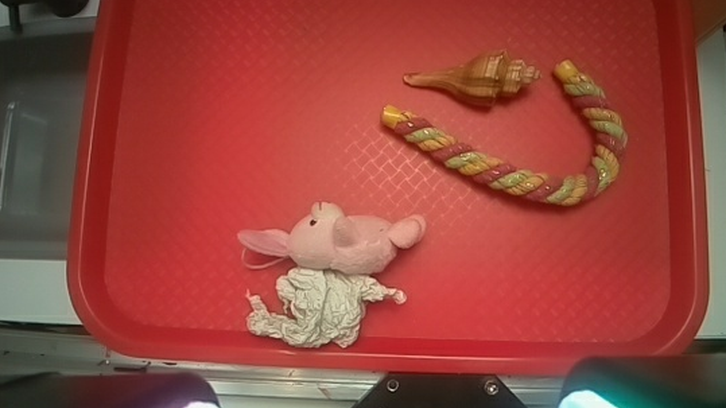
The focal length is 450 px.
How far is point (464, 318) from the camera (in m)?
0.293
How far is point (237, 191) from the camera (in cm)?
30.9
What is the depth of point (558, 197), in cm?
27.9
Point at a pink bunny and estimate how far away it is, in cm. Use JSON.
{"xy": [338, 240], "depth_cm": 26.0}
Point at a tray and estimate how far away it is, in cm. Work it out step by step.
Pixel: (213, 68)
Edges: (81, 139), (699, 154)
Span in pixels = sqrt((699 - 81)^2 + (154 - 139)^2) = 618 px
Physical span ≈ 42.7 cm
Depth = focal length * physical span / span in pixels = 450 * 42.7 / 618 = 31.1 cm
